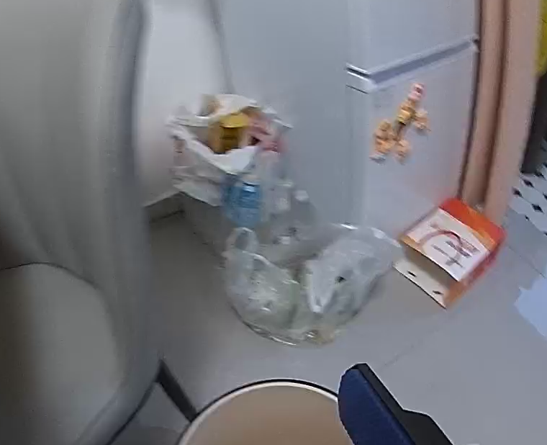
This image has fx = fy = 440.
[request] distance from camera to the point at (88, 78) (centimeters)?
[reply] 37.5
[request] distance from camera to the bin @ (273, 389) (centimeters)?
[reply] 53.0
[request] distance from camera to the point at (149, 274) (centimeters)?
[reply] 47.0
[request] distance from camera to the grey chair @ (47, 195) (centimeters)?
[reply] 59.9
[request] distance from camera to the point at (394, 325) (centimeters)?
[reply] 107.8
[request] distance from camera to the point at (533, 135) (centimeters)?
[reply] 140.9
